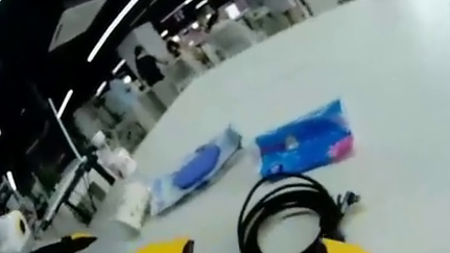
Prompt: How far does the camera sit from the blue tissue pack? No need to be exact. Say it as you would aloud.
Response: twenty-eight centimetres

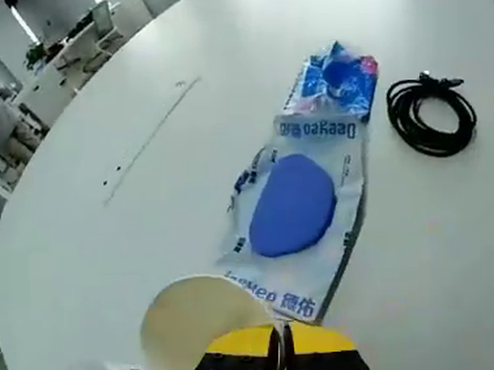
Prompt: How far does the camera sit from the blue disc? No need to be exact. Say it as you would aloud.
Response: twenty-six centimetres

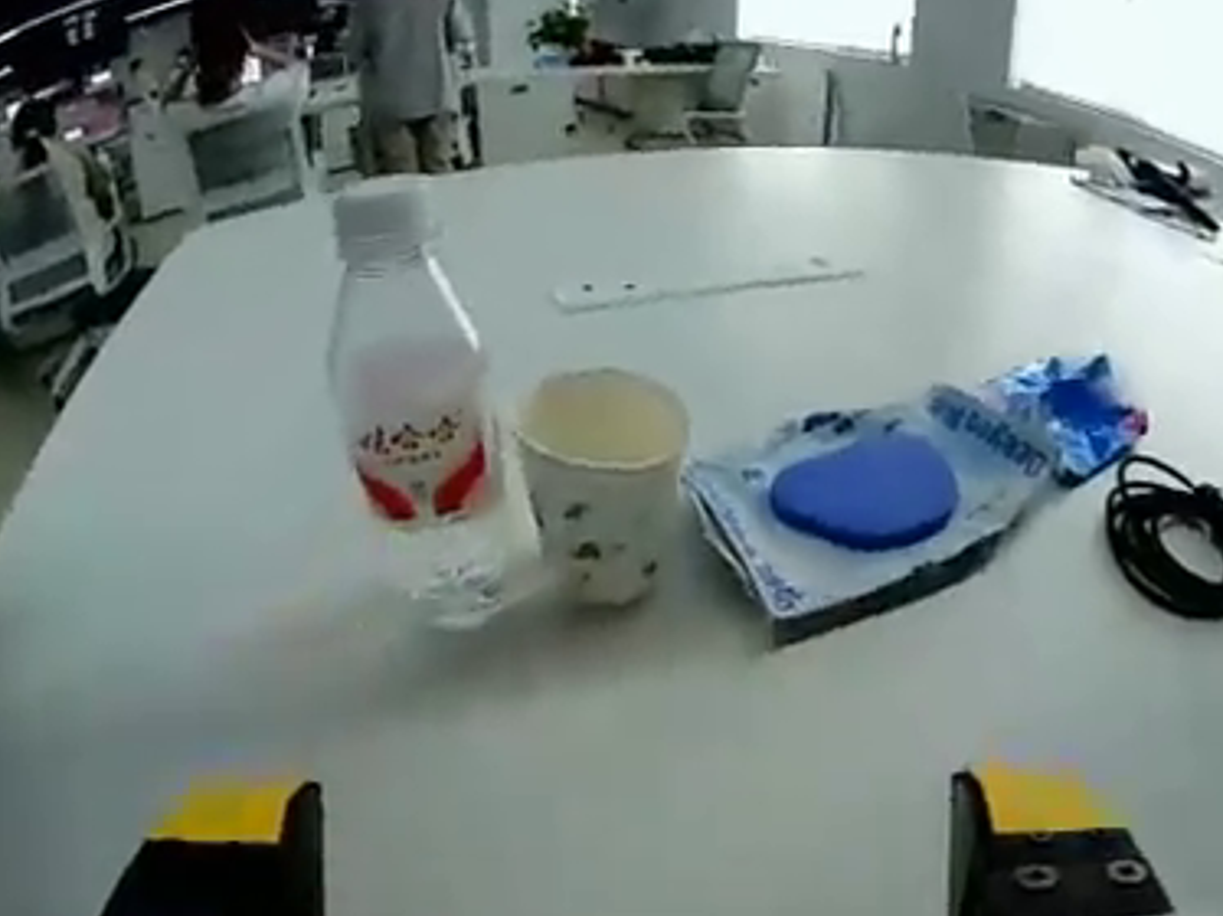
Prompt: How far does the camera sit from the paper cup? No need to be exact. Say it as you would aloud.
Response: twenty-four centimetres

